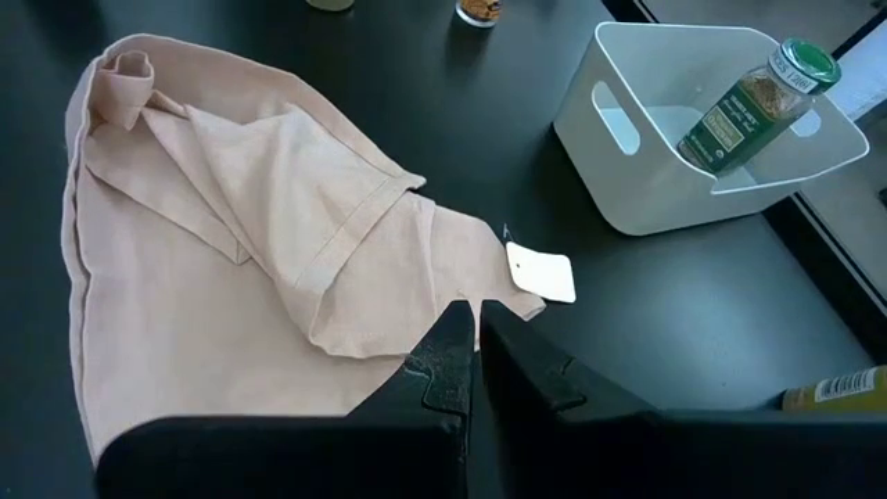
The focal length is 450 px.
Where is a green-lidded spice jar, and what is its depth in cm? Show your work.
Pixel: (768, 99)
Endpoints: (737, 82), (779, 133)
Size in the image = sqrt((779 - 737)^2 + (133 - 82)^2) = 66 px
Actual size: about 5.0 cm
Depth = focal length * actual size / size in the image = 450 * 5.0 / 66 = 34.1 cm
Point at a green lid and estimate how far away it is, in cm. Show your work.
Pixel: (805, 67)
Endpoints: (781, 47), (830, 87)
Size in the image = sqrt((830 - 781)^2 + (87 - 47)^2) = 63 px
Actual size: about 4.1 cm
Depth = focal length * actual size / size in the image = 450 * 4.1 / 63 = 29.3 cm
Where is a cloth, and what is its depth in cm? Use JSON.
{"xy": [269, 269], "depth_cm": 21.2}
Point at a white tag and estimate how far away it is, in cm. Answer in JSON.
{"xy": [541, 269], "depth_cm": 29.1}
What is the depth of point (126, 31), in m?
0.307
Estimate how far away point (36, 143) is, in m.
0.249
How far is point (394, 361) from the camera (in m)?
0.228
